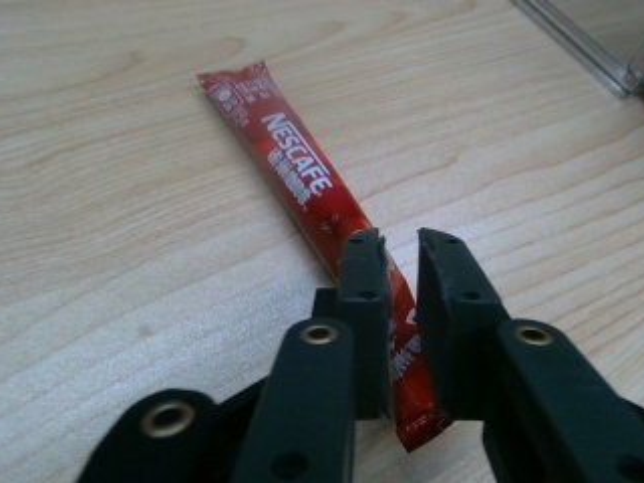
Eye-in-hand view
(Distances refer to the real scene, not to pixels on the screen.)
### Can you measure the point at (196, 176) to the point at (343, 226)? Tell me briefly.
59 millimetres or so.

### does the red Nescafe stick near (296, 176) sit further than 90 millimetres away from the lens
Yes

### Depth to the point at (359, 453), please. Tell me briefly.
101 millimetres or so.

